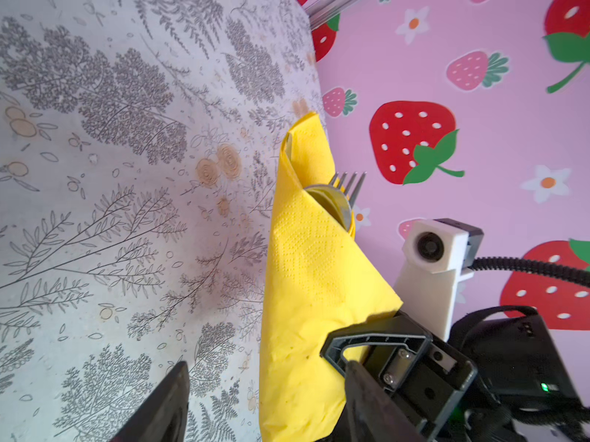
(1) farther from camera: the point at (187, 189) than the point at (516, 151)?
Solution: No.
(2) farther from camera: the point at (372, 140) than the point at (133, 101)?
Solution: Yes.
(3) farther from camera: the point at (115, 80) than the point at (495, 194)?
Solution: No.
(4) Looking at this photo, what's the depth of the point at (57, 159)? Use millimetres.
Solution: 145 millimeters.
(5) Roughly how far is the point at (115, 80) from the point at (495, 194) in the actual scene? Use millimetres.
Solution: 645 millimeters.
(6) Next, the distance between the point at (133, 101) and the point at (372, 140). Use millimetres.
Solution: 549 millimeters.
